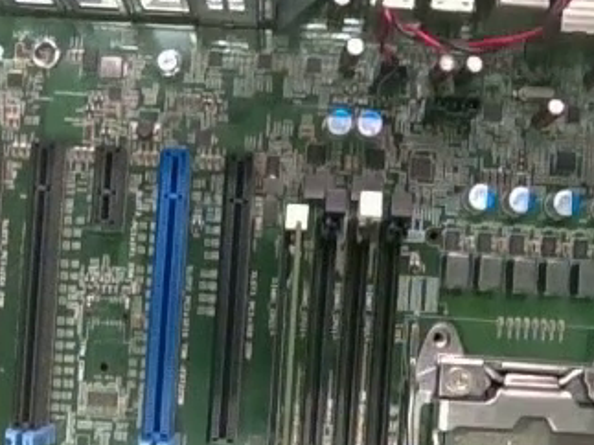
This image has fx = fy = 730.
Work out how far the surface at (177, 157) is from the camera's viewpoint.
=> about 8.9 in
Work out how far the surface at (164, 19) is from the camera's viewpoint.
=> about 9.3 in
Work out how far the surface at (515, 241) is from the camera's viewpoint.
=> about 9.3 in
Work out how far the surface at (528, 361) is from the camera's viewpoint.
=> about 9.1 in
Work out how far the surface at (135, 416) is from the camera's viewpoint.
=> about 8.9 in
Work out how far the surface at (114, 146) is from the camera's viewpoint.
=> about 8.9 in
